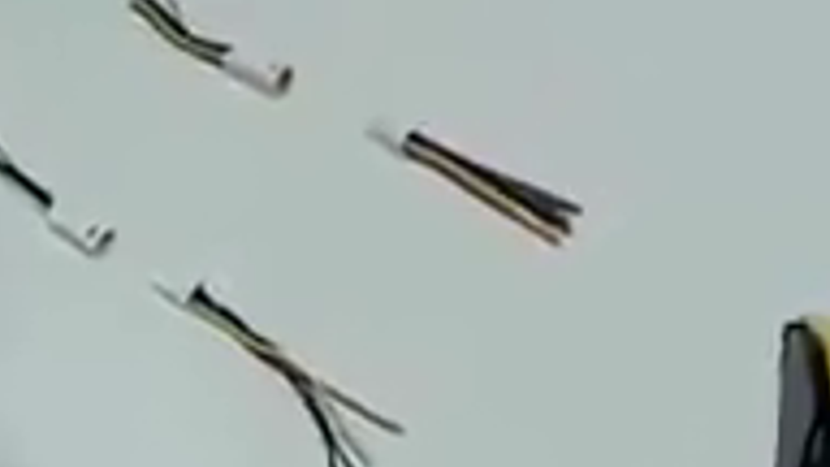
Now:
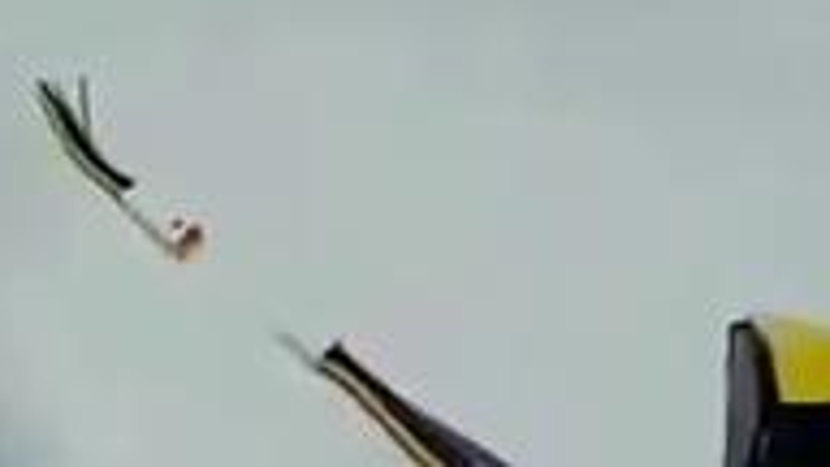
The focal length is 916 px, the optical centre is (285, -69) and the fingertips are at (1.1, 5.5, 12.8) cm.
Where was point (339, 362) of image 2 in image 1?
[417, 142]
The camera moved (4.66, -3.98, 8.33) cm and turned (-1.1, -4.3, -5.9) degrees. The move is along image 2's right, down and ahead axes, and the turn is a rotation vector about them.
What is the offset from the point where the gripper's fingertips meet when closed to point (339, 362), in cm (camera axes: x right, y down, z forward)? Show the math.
In image 1: (417, 142)
Lens distortion: too large to triangulate
Depth by eye: about 22.3 cm
Right of the camera: about 1.4 cm
Down from the camera: about 11.4 cm
From the fingertips = (right, down, depth) - fingertips = (1.4, 11.4, 22.3) - (1.1, 5.5, 12.8) = (0.3, 5.9, 9.5) cm
Would closing now pinch that exact spot? no
